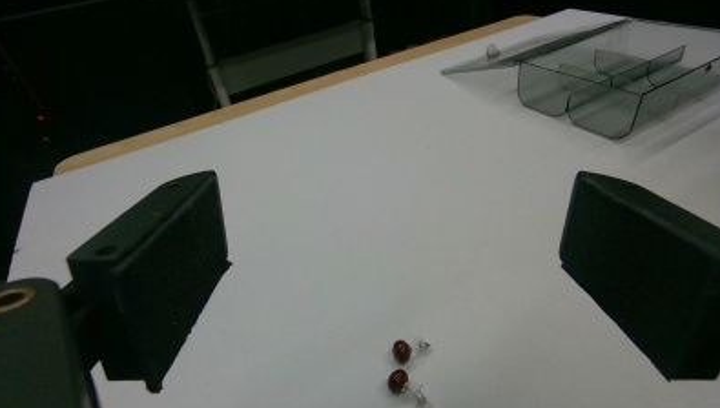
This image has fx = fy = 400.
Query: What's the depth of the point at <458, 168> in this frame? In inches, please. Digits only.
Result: 13.5
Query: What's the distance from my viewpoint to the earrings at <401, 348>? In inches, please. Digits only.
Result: 8.1
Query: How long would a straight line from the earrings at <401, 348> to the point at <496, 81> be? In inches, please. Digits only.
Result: 15.1
